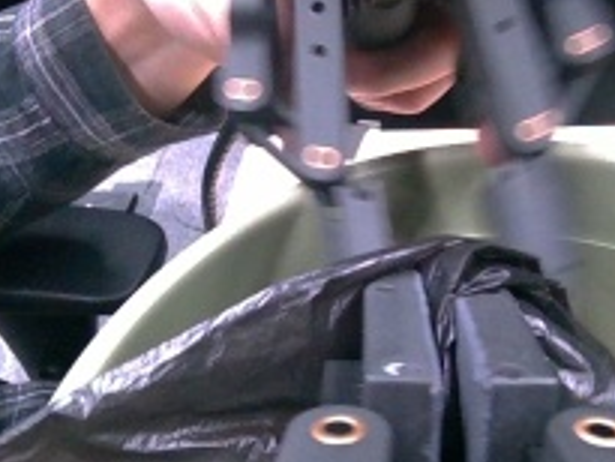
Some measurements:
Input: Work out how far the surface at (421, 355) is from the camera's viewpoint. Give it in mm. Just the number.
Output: 77
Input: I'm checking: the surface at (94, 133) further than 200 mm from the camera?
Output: yes
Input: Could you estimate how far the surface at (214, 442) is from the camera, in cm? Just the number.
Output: 9.4
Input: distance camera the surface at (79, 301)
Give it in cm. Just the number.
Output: 43.8
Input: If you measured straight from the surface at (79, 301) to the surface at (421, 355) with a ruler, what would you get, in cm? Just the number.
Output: 39.7
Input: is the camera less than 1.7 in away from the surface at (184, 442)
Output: no
